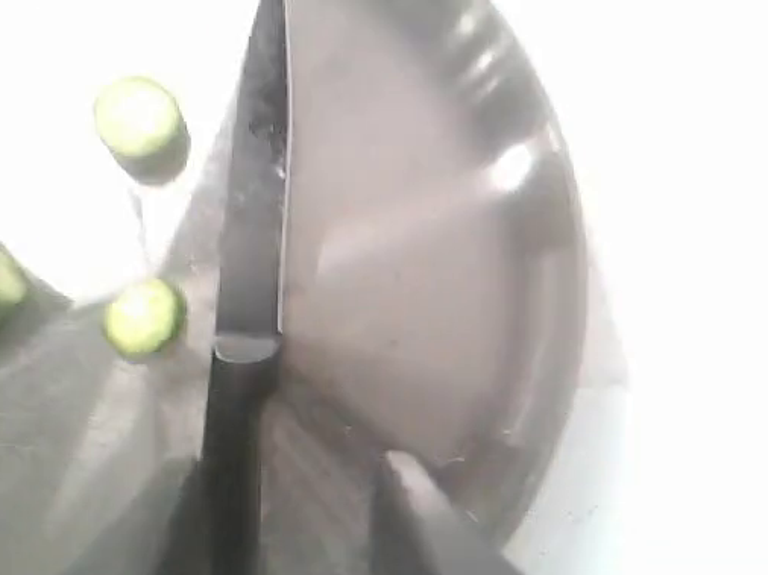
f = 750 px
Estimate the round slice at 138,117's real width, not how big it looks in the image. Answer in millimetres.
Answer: 24 mm
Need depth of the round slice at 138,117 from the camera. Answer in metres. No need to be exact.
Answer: 0.22 m
